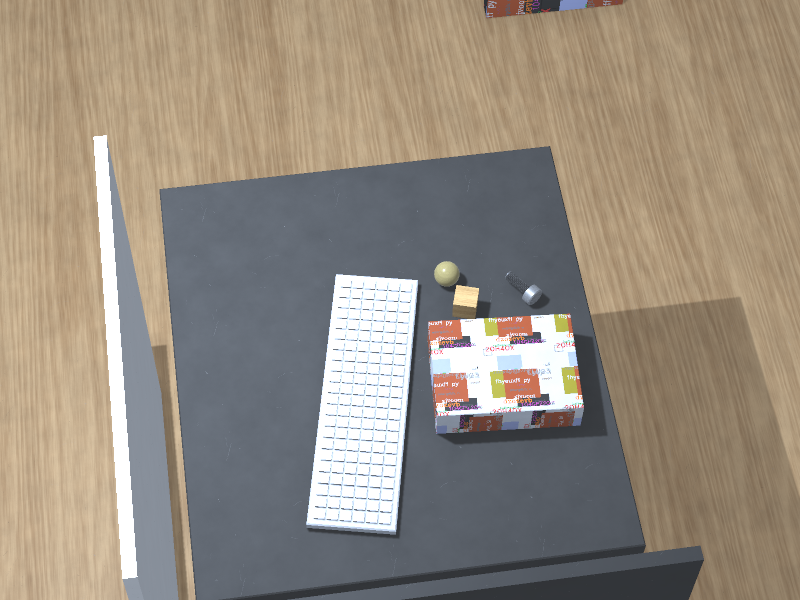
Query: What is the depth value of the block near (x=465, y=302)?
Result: 8.9 feet
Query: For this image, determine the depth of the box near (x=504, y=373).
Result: 8.6 feet
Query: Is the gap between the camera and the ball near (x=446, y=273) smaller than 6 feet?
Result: No
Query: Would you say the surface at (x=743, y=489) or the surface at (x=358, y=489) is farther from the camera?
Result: The surface at (x=743, y=489)
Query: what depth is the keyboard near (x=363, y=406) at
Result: 8.6 feet
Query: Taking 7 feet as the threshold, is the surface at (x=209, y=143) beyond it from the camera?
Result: Yes
